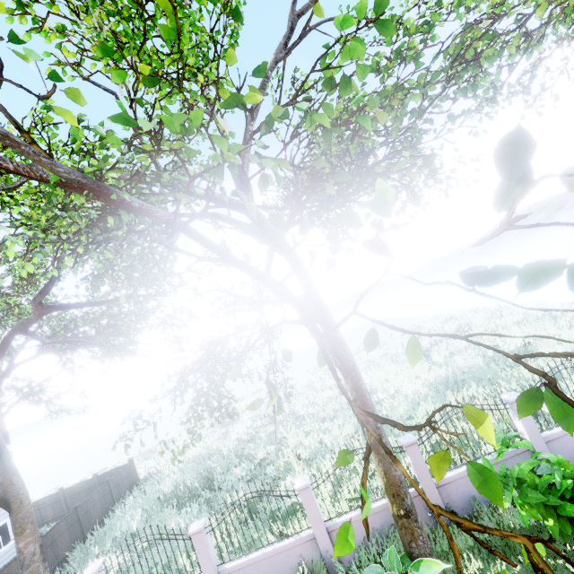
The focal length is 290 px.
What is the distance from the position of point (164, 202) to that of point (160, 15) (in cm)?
295

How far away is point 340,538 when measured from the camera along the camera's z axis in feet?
4.18

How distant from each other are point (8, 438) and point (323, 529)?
36.7 meters

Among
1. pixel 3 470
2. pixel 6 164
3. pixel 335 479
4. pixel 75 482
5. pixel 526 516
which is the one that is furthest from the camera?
pixel 75 482

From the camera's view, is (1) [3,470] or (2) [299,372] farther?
(2) [299,372]

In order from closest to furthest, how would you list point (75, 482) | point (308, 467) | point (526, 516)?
1. point (526, 516)
2. point (308, 467)
3. point (75, 482)

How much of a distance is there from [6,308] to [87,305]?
7.83 m

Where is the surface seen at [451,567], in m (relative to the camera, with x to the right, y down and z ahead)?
(3.88, 6.60, 6.76)

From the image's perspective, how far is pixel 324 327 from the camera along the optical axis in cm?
785

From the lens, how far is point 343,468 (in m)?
11.7

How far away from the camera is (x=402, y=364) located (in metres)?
23.5

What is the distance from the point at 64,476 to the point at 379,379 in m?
42.9

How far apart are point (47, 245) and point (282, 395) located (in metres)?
28.5

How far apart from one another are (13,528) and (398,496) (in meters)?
10.3

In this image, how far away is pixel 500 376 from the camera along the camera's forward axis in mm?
14844

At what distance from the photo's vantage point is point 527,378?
41.9 ft

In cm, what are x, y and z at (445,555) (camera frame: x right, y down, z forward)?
(393, 668, 713)

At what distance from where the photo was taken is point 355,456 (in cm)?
1332

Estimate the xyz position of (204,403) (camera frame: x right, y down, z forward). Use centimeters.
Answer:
(-196, 275, 679)

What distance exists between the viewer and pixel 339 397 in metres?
21.7

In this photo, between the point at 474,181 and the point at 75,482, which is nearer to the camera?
the point at 474,181

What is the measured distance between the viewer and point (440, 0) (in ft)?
11.3
